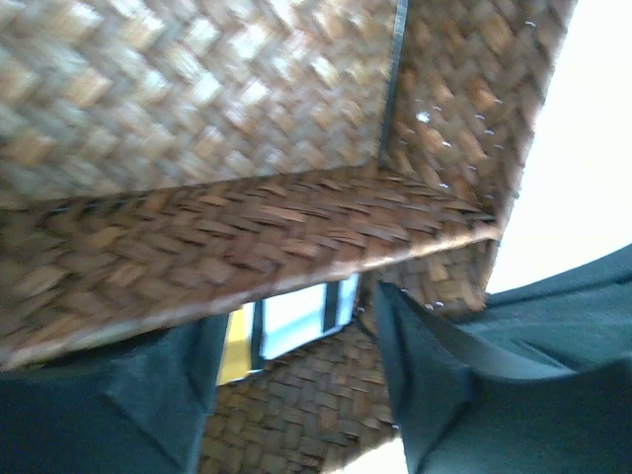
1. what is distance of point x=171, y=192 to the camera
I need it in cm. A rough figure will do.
I'd estimate 15 cm.
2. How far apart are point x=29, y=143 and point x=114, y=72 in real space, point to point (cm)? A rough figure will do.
Approximately 3 cm.
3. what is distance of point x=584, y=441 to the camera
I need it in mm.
The depth is 49 mm.
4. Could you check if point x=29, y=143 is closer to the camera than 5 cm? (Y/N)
N
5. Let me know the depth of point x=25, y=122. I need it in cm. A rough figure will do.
About 12 cm.
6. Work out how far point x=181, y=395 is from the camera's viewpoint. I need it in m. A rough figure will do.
It's roughly 0.12 m from the lens.
